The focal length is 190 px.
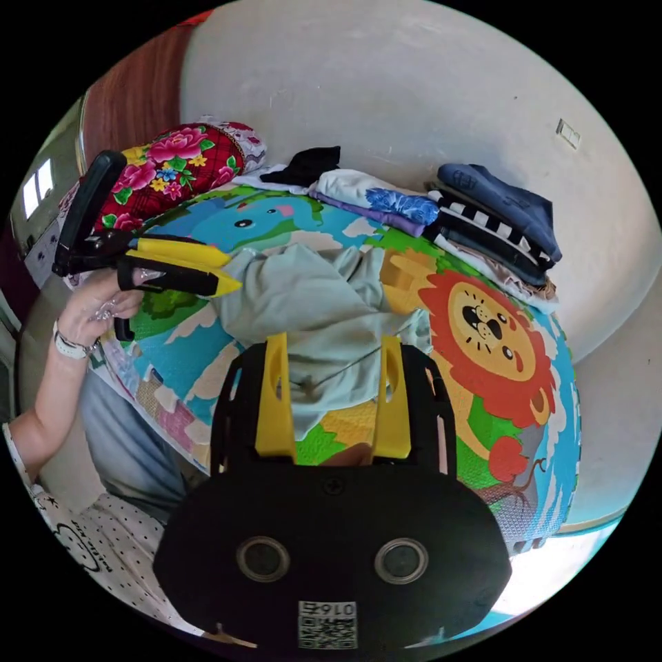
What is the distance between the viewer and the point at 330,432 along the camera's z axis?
0.670 ft

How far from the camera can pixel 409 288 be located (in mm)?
356

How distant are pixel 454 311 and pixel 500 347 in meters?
0.126

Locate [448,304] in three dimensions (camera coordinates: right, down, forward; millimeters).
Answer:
(230, -64, 347)

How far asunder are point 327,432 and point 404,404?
0.520 ft

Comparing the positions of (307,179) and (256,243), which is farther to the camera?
(307,179)

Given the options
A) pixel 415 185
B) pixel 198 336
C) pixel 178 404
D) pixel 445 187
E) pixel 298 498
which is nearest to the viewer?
pixel 298 498

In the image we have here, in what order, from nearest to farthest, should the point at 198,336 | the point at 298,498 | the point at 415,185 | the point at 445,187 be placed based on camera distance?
the point at 298,498, the point at 198,336, the point at 445,187, the point at 415,185

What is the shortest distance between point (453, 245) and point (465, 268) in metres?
0.080

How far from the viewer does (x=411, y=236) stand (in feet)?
1.654

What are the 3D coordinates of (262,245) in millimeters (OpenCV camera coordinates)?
(-157, -199, 379)

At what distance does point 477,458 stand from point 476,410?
0.071 metres

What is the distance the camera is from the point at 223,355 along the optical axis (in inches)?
9.15

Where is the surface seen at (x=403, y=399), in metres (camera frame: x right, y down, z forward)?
(0.028, 0.026, 0.075)

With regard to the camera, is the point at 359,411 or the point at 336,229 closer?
the point at 359,411

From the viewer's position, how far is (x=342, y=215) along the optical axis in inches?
20.40

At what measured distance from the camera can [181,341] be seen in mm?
236

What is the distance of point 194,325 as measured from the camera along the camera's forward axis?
0.830 feet

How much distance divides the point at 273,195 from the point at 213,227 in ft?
0.914

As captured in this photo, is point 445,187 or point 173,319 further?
point 445,187

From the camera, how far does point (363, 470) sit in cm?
4.8

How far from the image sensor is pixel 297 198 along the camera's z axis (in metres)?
0.562

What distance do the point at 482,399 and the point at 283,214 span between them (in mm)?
632
